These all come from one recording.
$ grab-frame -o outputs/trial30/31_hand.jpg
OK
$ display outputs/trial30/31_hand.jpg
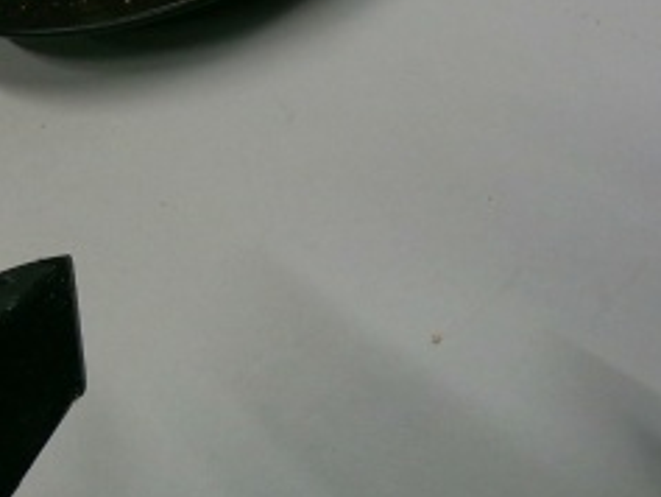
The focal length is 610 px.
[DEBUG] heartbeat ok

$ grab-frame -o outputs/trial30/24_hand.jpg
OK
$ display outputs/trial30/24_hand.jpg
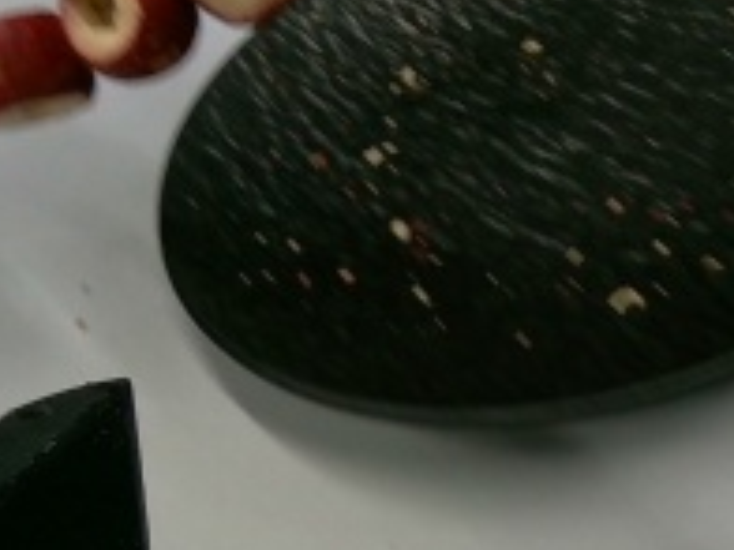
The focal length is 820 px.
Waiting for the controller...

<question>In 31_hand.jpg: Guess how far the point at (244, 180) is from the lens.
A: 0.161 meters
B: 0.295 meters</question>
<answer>A</answer>
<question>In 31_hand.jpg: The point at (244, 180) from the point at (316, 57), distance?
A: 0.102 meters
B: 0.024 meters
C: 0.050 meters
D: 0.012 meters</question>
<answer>C</answer>
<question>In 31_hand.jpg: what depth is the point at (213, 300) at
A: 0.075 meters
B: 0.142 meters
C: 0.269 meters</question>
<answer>B</answer>
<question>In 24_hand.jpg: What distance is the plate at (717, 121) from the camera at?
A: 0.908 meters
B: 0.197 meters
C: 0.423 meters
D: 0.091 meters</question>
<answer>B</answer>
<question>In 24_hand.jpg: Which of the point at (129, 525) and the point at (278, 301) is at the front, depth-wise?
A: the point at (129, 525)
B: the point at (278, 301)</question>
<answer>A</answer>
